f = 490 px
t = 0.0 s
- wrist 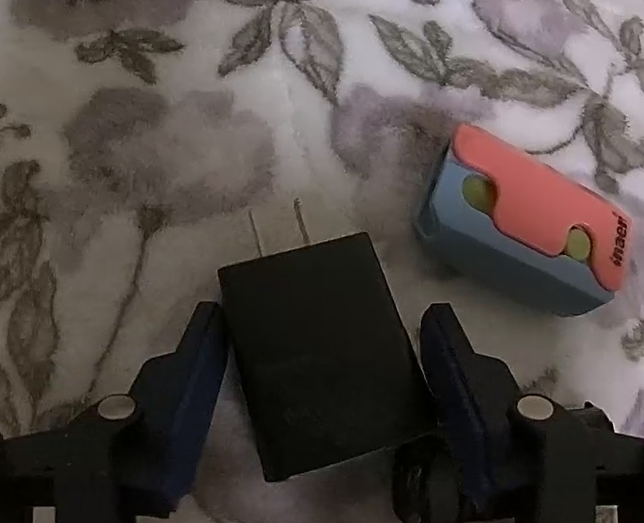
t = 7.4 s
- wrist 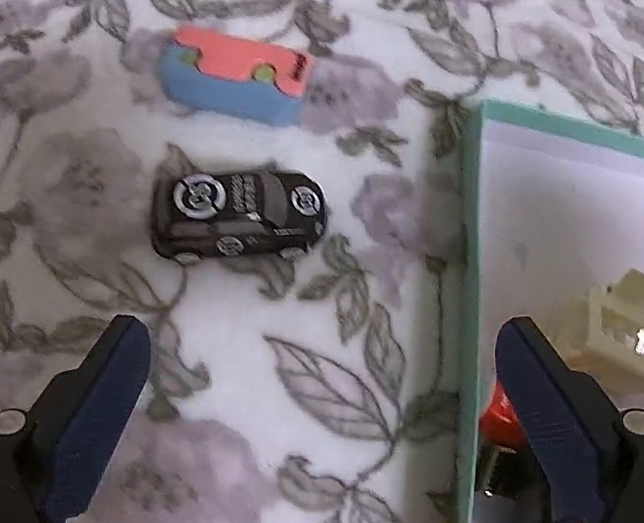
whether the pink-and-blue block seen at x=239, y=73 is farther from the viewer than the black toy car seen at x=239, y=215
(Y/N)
Y.
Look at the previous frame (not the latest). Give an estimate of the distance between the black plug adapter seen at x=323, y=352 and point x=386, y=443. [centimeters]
2.6 centimeters.
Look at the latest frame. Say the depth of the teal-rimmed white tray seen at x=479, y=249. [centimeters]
18.6 centimeters.
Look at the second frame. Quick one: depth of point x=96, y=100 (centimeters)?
21.9 centimeters.
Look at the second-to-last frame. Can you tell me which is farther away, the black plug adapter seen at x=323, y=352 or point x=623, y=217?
Point x=623, y=217.
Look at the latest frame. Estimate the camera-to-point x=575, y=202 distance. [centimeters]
23.5 centimeters.
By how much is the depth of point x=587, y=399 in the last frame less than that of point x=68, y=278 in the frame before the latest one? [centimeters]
4.6 centimeters.
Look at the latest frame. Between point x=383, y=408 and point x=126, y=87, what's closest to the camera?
Point x=383, y=408.
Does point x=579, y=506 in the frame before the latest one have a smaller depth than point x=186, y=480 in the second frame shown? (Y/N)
Y.
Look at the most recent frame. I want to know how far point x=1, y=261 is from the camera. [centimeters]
18.6 centimeters.
